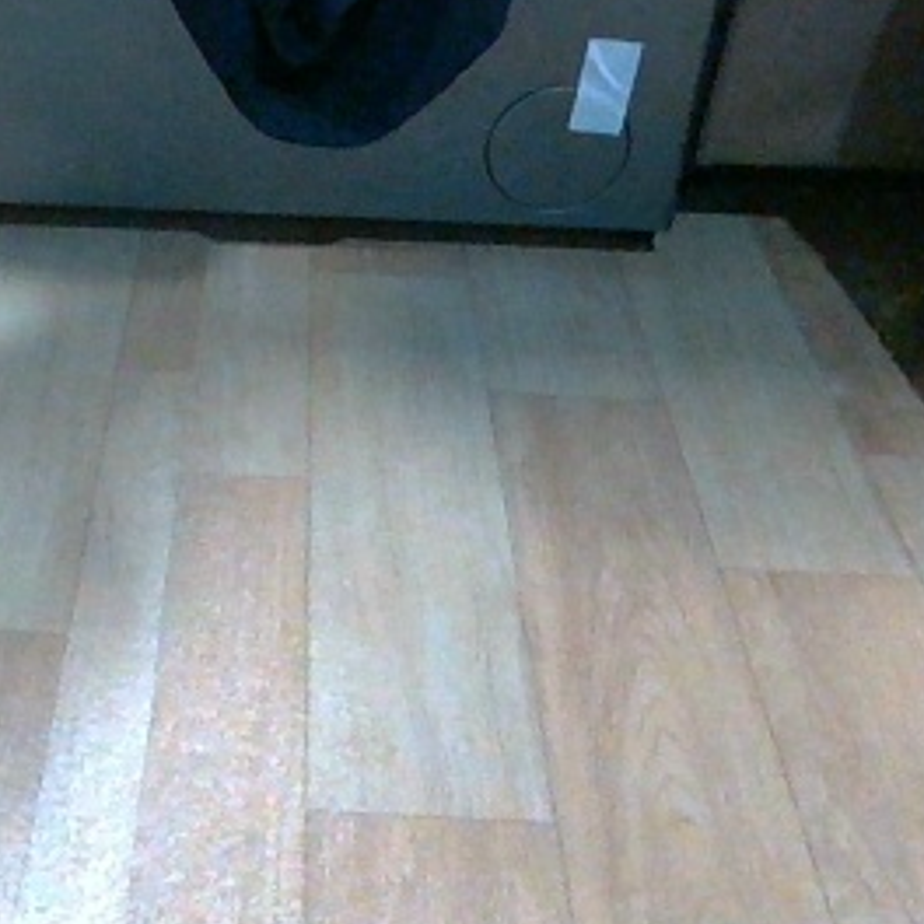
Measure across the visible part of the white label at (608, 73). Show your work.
Physical size: about 8.2 cm
Endpoints: (596, 135), (616, 39)
Apparent size = sqrt((616 - 596)^2 + (135 - 39)^2) = 98 px
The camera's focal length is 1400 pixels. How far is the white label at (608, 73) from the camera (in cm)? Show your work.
Distance = focal length * physical size / apparent size = 1400 * 8.2 / 98 = 117.1 cm
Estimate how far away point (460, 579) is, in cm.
86.6
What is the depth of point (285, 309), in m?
1.09
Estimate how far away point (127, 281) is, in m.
1.11
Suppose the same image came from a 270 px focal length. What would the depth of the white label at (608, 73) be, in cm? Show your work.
Distance = focal length * physical size / apparent size = 270 * 8.2 / 98 = 22.6 cm
